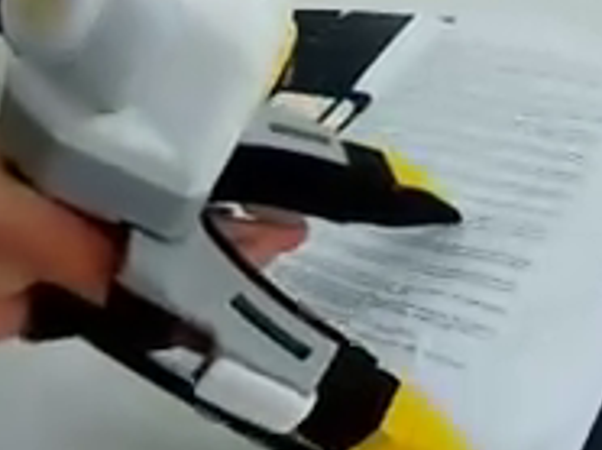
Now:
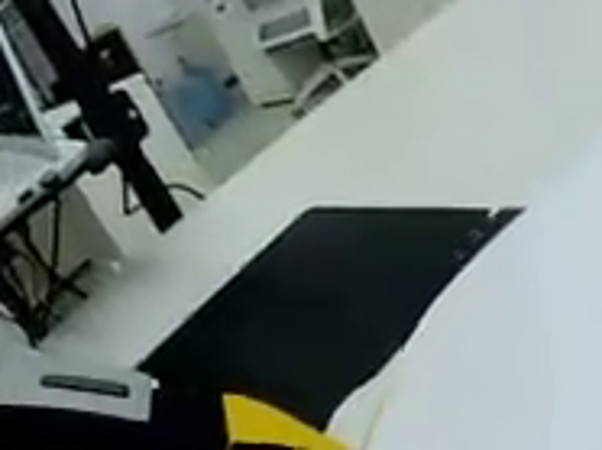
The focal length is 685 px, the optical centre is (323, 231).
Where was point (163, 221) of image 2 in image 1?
hidden
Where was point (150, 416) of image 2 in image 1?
moved
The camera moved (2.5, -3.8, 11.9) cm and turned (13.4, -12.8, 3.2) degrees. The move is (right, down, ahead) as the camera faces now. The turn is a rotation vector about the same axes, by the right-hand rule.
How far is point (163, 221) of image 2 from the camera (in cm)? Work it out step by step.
Match in image 1: hidden, so can't triangulate
Estimated depth ~ 76.2 cm
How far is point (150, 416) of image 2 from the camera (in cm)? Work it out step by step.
Match in image 1: it moved, so can't triangulate
Estimated depth ~ 19.0 cm
